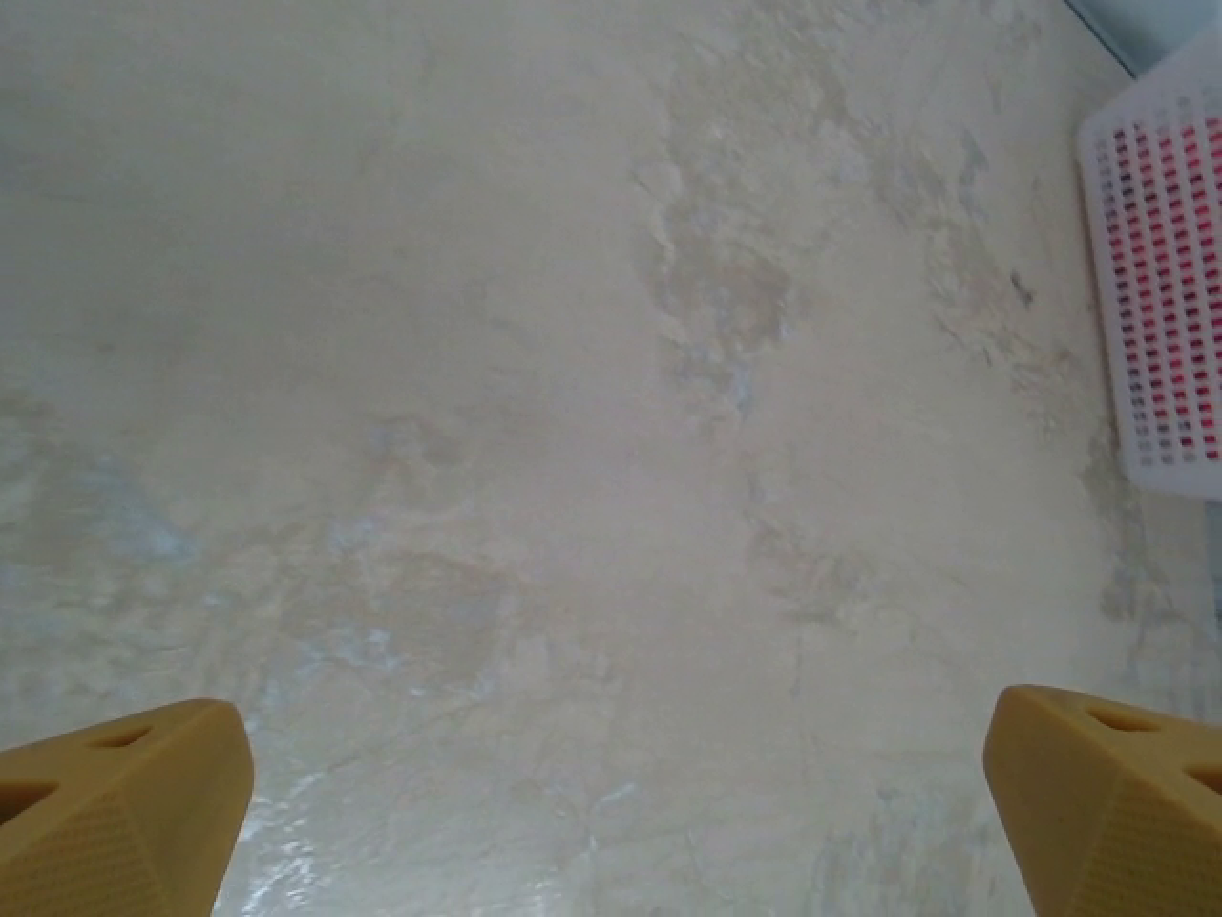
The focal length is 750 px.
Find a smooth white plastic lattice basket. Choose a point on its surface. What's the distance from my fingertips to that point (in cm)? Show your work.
Where the fingertips would meet: at (609, 725), depth ≈ 9.4 cm
Smooth white plastic lattice basket: at (1152, 148), depth ≈ 50.0 cm
Ahead = object depth - fingertip depth = 50.0 - 9.4 = 40.6 cm
Right of the fingertips ≈ 37.2 cm
Down from the fingertips ≈ -24.2 cm
Distance = sqrt(ahead^2 + right^2 + down^2) = sqrt(40.6^2 + 37.2^2 + (-24.2)^2) = 60.1 cm
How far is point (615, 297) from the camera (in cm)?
28.6
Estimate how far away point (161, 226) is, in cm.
19.8
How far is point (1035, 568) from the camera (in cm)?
45.3
